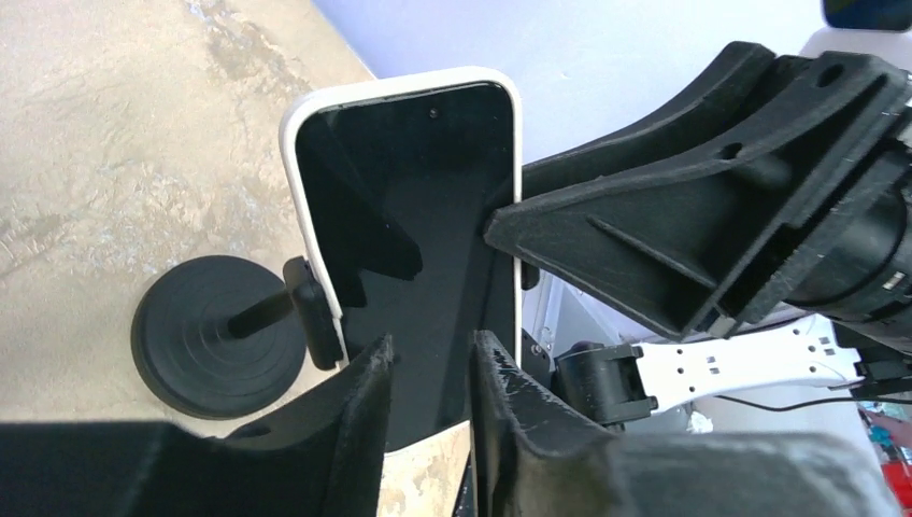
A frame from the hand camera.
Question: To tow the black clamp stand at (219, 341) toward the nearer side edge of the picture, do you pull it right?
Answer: no

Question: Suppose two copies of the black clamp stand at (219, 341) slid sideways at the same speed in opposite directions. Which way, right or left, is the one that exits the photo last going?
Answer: right

